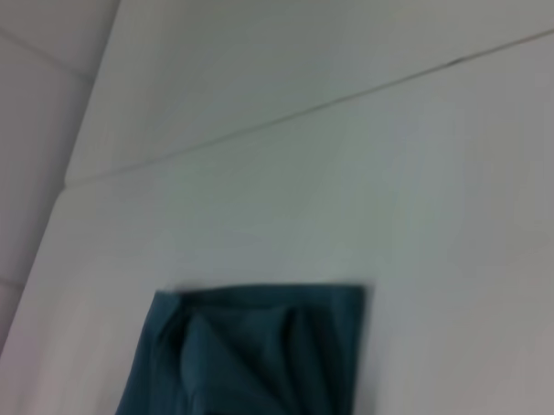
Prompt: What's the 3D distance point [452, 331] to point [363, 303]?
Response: Estimated: 71 mm.

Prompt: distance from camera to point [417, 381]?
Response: Around 342 mm.

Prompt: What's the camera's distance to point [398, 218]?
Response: It's about 398 mm away.

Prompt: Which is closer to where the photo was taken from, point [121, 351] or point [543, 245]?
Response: The closer one is point [543, 245].

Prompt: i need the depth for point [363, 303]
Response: Roughly 393 mm.

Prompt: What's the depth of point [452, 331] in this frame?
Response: Close to 338 mm.

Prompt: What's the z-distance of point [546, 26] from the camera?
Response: It's 370 mm away.

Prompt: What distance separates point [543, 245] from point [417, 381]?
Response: approx 110 mm

